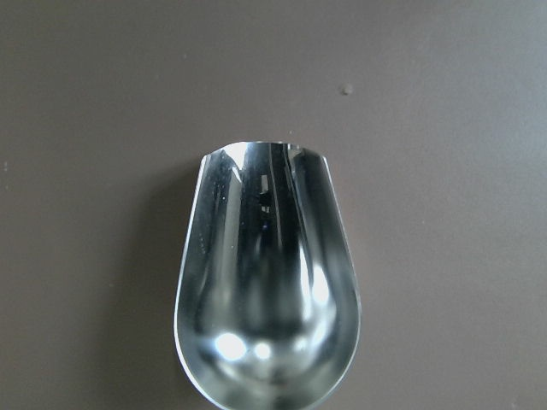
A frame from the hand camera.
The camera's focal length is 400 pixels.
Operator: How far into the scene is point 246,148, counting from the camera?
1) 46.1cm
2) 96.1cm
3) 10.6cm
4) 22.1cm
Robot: 4
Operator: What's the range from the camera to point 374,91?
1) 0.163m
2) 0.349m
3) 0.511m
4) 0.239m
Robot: 4
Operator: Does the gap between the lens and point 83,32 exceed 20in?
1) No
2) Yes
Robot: 1
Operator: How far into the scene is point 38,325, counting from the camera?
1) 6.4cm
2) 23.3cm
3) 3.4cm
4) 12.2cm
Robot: 2
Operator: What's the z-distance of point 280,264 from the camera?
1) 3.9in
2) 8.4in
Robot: 2
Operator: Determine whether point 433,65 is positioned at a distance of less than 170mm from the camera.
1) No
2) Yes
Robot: 1
